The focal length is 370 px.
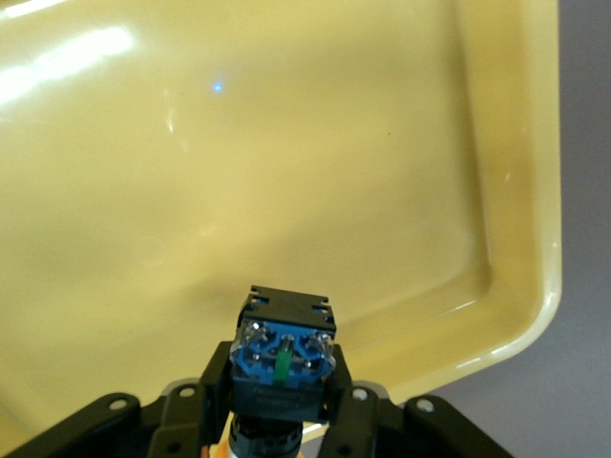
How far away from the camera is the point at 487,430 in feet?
0.927

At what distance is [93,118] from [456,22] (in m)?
0.166

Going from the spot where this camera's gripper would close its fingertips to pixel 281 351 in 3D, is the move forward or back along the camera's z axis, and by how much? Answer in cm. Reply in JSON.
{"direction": "back", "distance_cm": 4.1}

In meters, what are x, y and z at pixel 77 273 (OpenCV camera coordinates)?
(-0.112, 0.021, 0.179)

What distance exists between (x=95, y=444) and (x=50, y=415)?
15.0 cm

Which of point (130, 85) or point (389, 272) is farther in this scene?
point (389, 272)

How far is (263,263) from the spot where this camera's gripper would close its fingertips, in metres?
0.054

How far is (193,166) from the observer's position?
0.170 meters

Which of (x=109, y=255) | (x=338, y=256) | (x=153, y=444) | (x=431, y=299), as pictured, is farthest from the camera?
(x=431, y=299)

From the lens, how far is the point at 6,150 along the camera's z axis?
153mm

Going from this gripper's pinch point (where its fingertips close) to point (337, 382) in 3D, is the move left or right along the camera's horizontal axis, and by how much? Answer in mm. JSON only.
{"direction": "right", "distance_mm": 21}

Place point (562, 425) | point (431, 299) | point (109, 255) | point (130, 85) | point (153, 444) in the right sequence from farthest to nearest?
point (562, 425)
point (431, 299)
point (109, 255)
point (130, 85)
point (153, 444)

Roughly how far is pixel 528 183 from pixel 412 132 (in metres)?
0.061

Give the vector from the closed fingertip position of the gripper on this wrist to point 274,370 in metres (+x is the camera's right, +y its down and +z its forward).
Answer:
(0.000, -0.014, -0.042)

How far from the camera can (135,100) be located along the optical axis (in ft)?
0.510

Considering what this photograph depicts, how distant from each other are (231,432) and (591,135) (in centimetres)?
23.1

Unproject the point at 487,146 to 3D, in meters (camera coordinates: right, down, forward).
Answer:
(0.091, -0.043, 0.186)

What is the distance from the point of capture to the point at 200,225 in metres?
0.181

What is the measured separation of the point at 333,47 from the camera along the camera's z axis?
16.2 cm

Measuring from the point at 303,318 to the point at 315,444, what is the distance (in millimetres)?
167

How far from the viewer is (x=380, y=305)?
220 millimetres

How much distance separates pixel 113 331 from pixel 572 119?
268mm

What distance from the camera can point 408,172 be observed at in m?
0.191

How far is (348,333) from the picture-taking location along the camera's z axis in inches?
8.78

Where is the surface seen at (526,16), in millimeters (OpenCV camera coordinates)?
(88, -87, 148)

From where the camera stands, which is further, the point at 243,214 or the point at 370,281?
the point at 370,281

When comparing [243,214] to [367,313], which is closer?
[243,214]
